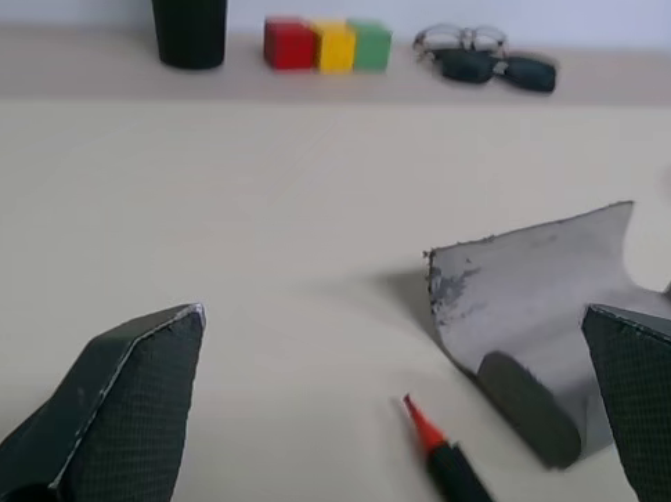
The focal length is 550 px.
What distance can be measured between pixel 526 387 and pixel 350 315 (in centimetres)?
9.5

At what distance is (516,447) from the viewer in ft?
0.754

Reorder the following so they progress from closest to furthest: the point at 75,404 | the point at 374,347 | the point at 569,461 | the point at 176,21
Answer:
the point at 75,404
the point at 569,461
the point at 374,347
the point at 176,21

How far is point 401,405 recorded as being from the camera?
0.790 feet

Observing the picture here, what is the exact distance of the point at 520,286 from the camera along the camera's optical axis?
301mm

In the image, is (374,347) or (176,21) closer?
(374,347)

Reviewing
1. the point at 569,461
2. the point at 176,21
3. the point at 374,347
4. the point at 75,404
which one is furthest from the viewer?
the point at 176,21

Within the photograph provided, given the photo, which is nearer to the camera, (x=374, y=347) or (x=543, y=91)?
(x=374, y=347)

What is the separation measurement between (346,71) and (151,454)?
557 mm

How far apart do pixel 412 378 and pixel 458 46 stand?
1.751 feet

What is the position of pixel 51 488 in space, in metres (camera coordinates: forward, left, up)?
(0.055, 0.029, -0.025)

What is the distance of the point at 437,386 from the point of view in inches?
9.92

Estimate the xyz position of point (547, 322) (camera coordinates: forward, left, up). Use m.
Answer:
(0.296, -0.116, -0.039)

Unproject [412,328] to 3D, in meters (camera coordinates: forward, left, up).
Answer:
(0.281, -0.040, -0.040)

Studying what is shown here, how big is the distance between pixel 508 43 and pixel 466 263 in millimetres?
570

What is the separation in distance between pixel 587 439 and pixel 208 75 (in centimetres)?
45.7

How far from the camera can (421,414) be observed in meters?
0.230

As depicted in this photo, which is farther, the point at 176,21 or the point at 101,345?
the point at 176,21

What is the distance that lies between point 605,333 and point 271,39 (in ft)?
1.724

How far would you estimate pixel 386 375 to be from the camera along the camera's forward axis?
254 mm

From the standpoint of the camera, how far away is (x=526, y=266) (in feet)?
0.981

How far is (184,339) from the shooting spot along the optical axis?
9.3 cm

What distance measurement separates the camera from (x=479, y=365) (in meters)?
0.264
